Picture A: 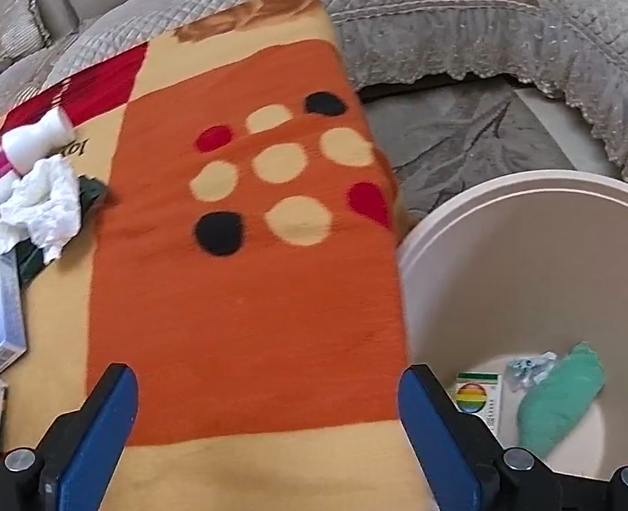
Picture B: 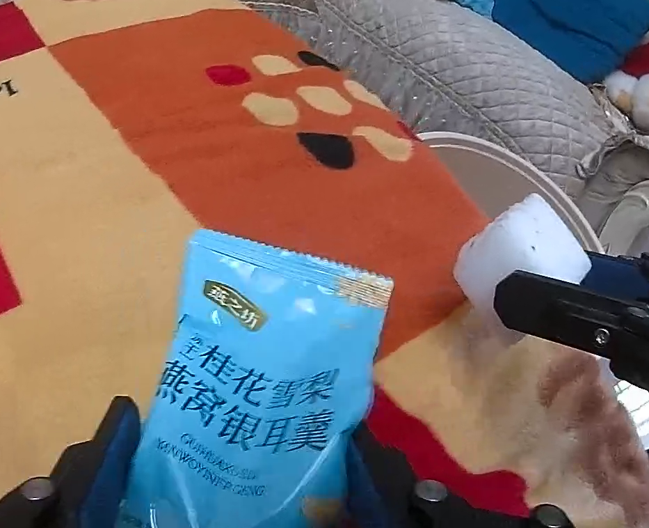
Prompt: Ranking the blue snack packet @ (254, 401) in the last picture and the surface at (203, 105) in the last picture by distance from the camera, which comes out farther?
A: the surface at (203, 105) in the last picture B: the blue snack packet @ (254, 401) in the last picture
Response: A

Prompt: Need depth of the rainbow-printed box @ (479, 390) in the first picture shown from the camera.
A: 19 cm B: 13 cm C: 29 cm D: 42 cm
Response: D

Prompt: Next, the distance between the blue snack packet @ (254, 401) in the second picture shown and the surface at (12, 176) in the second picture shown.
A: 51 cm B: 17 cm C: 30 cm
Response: B

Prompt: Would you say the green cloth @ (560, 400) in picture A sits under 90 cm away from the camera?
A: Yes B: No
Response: A

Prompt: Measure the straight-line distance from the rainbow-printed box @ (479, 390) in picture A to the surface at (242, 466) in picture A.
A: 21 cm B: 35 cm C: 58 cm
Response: B

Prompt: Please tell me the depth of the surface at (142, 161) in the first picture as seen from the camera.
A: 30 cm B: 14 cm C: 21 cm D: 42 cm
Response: A

